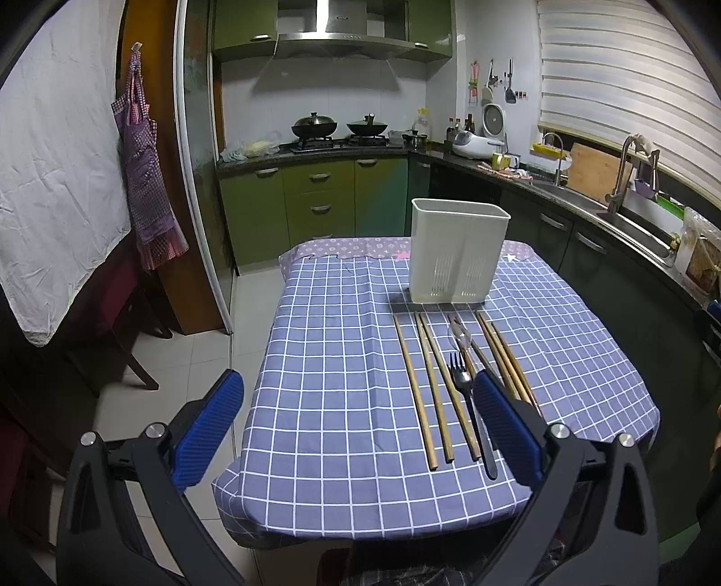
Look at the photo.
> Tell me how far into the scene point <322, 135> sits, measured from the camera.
That's 167.5cm.
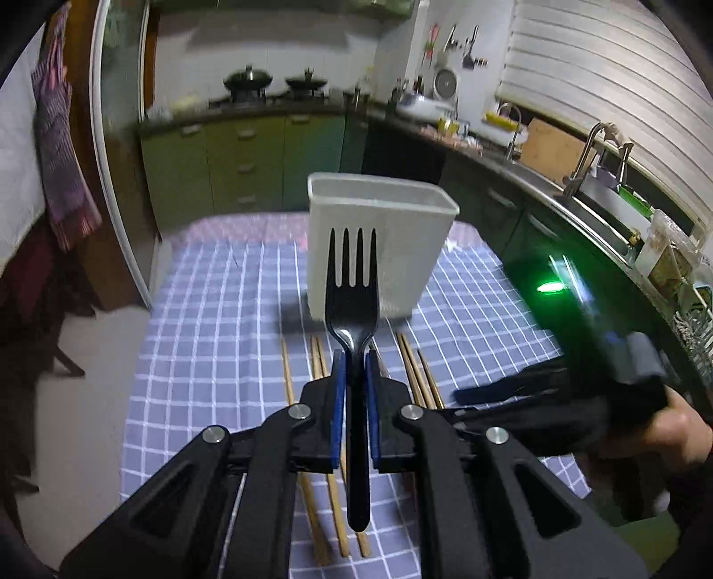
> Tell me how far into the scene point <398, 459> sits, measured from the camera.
That's 6.2cm.
